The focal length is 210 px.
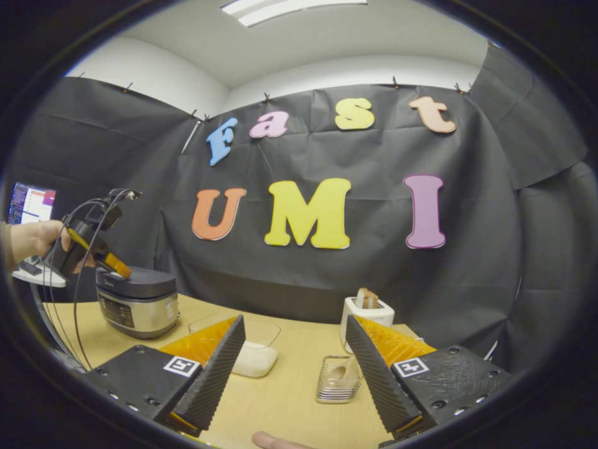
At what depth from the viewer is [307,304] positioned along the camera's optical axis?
0.752 meters

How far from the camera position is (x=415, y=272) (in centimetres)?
64.3

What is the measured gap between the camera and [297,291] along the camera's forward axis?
2.536ft

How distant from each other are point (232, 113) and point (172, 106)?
57.9cm

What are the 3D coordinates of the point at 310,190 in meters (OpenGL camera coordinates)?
(0.051, 0.163, -0.849)

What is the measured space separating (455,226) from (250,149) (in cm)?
104.8

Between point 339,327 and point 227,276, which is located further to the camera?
point 227,276

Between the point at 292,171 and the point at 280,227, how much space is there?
0.964 ft

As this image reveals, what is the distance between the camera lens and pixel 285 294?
2.580ft

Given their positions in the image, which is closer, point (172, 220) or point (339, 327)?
point (339, 327)

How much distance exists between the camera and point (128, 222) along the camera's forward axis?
94.5cm

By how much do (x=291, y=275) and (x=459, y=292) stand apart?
675 mm

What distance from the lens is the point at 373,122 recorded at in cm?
82.4

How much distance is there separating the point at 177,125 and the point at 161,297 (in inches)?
57.94

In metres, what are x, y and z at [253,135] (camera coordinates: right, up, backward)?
(-0.256, 0.584, -1.074)

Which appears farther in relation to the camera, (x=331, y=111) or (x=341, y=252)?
(x=331, y=111)

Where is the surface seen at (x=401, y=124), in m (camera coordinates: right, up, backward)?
(0.467, 0.530, -0.763)

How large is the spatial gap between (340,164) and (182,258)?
0.960m

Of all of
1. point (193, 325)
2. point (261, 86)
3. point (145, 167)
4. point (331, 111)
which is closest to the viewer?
point (193, 325)

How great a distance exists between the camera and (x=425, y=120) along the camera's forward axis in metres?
0.709

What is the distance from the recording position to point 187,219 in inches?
41.09

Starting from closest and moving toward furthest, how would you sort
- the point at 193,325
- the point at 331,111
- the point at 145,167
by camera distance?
the point at 193,325
the point at 331,111
the point at 145,167

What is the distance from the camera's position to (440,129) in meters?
0.668
